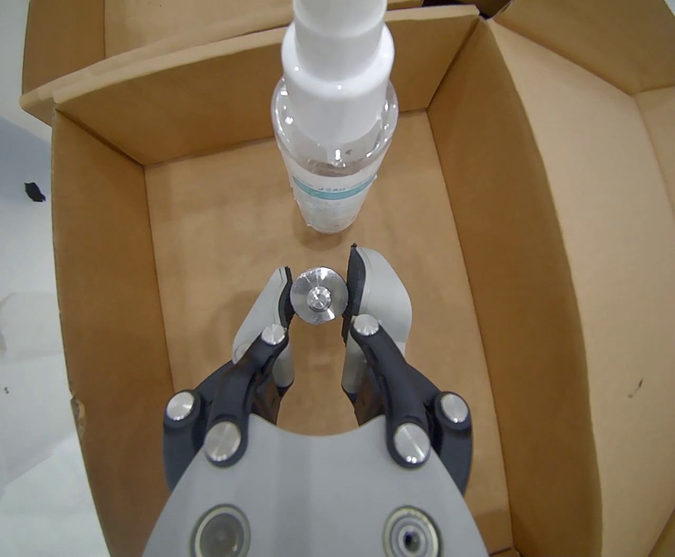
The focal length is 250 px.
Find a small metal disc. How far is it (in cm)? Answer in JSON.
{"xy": [319, 295], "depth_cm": 10.6}
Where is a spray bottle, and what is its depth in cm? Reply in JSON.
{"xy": [334, 101], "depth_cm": 5.7}
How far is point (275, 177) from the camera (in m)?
0.171
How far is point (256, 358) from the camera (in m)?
0.079
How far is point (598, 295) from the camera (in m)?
0.104
